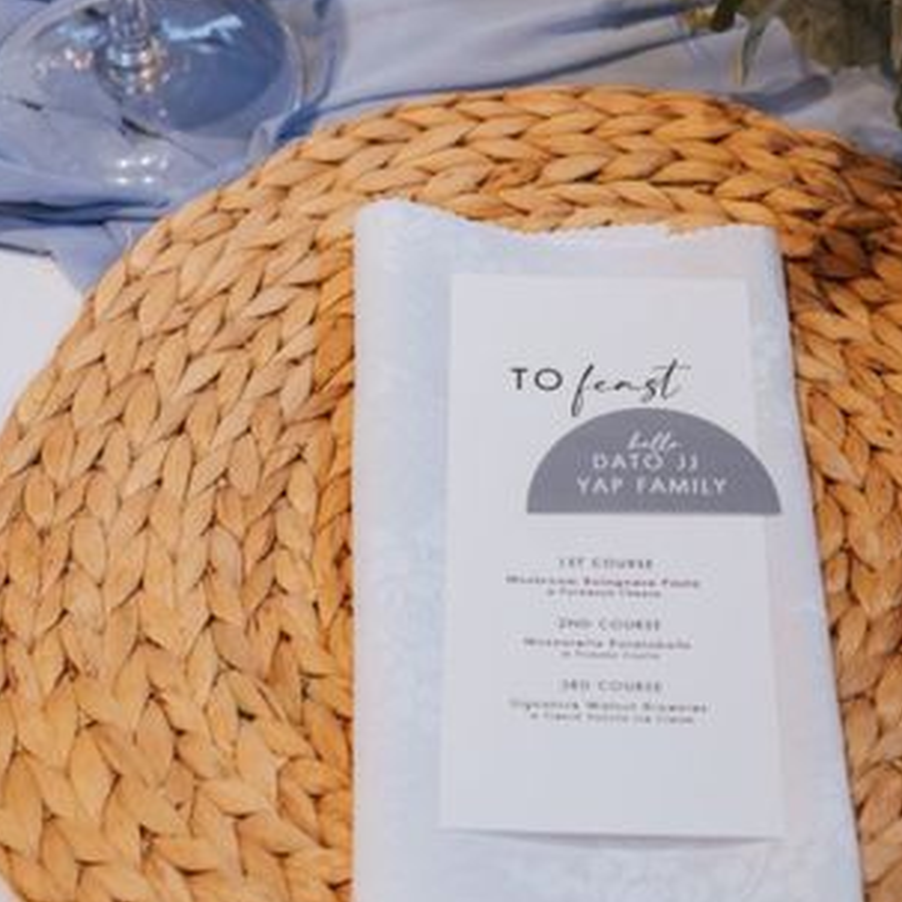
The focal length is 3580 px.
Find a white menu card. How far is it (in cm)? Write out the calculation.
Location: (608, 564)
Edge pixels: (596, 278), (614, 832)
Apparent size = √((614 − 596)² + (832 − 278)²) = 554 px
Real size ≈ 16.9 cm
Distance from the camera = focal length × real size ÷ apparent size = 3580 × 16.9 ÷ 554 = 109.2 cm
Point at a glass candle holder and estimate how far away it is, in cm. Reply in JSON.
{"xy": [129, 31], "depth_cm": 128.6}
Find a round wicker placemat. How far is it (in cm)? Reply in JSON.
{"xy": [248, 587], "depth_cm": 109.7}
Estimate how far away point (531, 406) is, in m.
1.128
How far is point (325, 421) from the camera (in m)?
1.139
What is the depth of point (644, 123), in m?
1.233
